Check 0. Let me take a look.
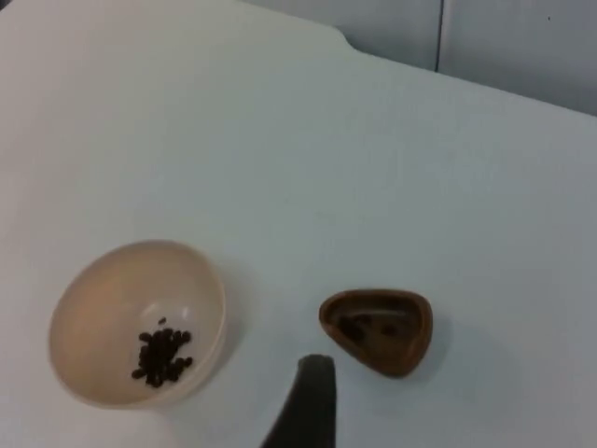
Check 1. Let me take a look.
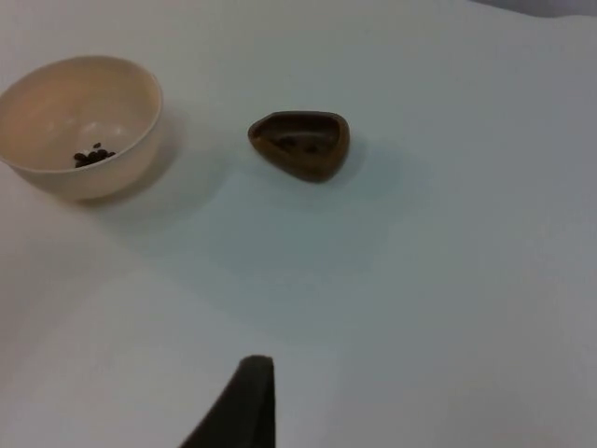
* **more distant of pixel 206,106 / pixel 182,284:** pixel 206,106
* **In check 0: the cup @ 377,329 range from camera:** 472 mm
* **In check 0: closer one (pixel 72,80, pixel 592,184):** pixel 592,184
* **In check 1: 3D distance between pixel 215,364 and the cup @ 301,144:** 217 mm
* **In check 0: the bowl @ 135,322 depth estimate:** 517 mm
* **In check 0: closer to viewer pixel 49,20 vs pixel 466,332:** pixel 466,332
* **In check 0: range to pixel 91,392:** 441 mm
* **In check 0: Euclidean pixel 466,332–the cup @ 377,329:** 76 mm
